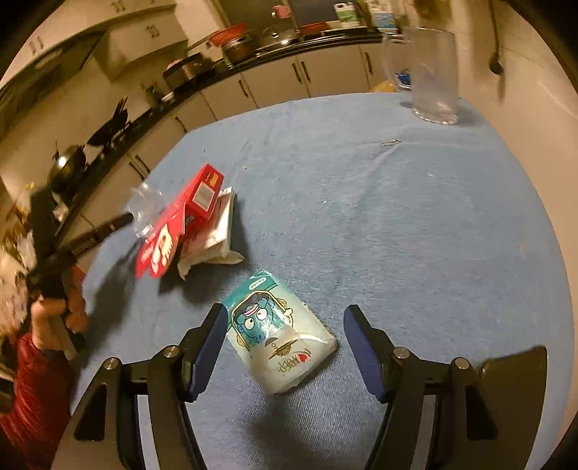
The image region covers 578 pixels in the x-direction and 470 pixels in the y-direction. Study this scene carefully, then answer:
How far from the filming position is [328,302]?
154mm

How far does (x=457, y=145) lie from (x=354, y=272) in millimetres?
226

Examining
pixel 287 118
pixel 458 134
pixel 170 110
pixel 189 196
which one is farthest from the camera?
pixel 170 110

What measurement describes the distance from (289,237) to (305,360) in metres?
0.108

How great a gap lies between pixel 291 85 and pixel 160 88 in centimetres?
119.6

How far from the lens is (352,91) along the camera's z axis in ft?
3.283

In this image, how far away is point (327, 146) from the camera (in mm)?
260

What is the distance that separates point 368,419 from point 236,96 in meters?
1.620

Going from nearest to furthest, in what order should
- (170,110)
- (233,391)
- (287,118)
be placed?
(233,391) < (287,118) < (170,110)

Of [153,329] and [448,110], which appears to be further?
[448,110]

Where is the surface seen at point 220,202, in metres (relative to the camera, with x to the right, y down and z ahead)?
(-0.065, -0.048, 0.215)

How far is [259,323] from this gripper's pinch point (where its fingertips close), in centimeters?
2.6

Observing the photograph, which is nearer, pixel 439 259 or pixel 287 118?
pixel 439 259

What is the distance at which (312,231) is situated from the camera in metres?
0.193

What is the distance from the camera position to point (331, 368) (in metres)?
0.127

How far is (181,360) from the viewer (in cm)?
7.0

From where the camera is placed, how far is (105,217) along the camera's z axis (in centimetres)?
77.5

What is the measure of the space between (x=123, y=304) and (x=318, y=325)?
25.0 cm

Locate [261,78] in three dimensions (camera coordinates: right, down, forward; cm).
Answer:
(-14.6, -105.4, 106.3)

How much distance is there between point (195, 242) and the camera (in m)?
0.184

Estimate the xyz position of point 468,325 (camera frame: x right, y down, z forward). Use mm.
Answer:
(125, 52, 106)

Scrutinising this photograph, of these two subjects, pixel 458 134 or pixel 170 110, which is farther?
pixel 170 110

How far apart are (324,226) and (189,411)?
0.647 ft

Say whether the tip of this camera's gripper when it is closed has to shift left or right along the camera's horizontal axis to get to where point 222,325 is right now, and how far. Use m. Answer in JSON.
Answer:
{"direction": "left", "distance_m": 0.033}

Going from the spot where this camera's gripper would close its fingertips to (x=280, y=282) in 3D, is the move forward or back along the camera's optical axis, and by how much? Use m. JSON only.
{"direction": "forward", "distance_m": 0.032}

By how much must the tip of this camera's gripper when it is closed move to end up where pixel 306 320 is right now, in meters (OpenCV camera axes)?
(0.013, 0.008, 0.007)

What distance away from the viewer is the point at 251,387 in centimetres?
13.4
